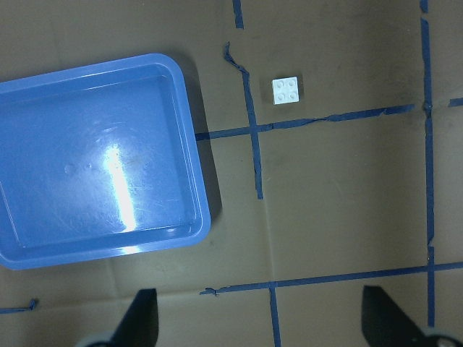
**Question:** Would the white block go between two walls 1 centimeter apart?
(A) No
(B) Yes
**Answer:** A

**Question:** Can you tell how far the blue tray is from the camera?
(A) 13.1 centimeters
(B) 25.4 centimeters
(C) 6.7 centimeters
(D) 49.2 centimeters
**Answer:** D

**Question:** What's the distance between the white block located at x=285, y=90 and the blue tray located at x=102, y=177?
(A) 28.8 centimeters
(B) 44.9 centimeters
(C) 18.5 centimeters
(D) 69.8 centimeters
**Answer:** A

